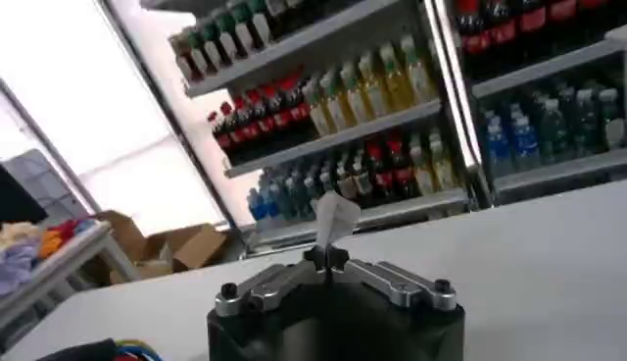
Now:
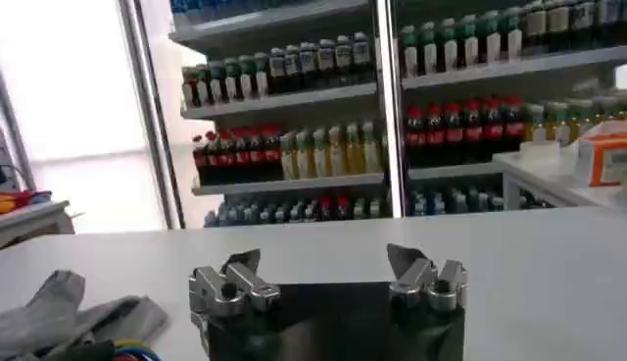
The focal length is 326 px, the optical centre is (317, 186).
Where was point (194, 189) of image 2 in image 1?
[227, 172]
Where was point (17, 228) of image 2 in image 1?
[66, 267]
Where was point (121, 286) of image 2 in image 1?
out of view
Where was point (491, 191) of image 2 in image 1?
[596, 83]
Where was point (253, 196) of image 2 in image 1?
[292, 161]
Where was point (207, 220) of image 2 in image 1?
[249, 200]
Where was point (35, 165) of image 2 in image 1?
[84, 176]
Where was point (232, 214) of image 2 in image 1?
[274, 188]
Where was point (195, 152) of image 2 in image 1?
[214, 132]
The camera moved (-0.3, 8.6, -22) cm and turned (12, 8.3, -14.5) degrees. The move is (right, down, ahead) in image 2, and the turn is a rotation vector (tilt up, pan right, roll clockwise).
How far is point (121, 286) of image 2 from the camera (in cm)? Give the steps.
Same point in image 1: out of view, so can't triangulate
Depth by eye ≈ 46.1 cm
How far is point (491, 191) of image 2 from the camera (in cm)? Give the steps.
Same point in image 1: (596, 83)
Lens distortion: small
Without the rotation = (596, 83) rotated by (-12, -8.3, 14.5) degrees = (525, 218)
Disparity in x = 525 − 491 = 34 px
Pixels from centre = 525 − 317 = 208 px
Depth = (focal length × move right − pixels from centre × move ahead) / disparity = (326 × (-0.3) − 208 × (-22)) / 34 = (-97.8 − (-4576)) / 34 = 4478.2 / 34 = 131.7 cm
